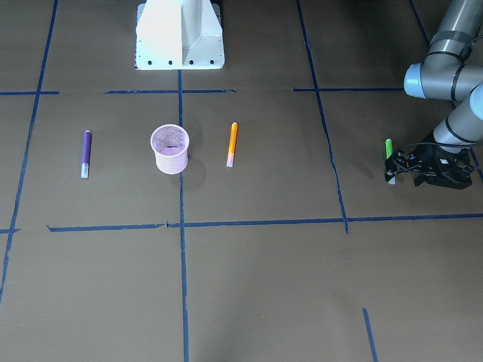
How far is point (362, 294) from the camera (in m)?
0.784
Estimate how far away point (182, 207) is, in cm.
85.0
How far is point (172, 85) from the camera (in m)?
1.007
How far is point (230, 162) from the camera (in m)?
0.912
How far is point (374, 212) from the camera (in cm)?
87.1
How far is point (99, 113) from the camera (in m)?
0.956
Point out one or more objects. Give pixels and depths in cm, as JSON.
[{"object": "orange highlighter pen", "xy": [234, 128], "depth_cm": 94.5}, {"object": "pink mesh pen holder", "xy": [169, 142], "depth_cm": 91.1}]
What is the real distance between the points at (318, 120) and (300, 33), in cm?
33.4
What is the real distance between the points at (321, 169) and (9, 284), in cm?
79.7
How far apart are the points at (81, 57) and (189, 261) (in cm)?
68.1
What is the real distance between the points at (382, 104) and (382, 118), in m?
0.055
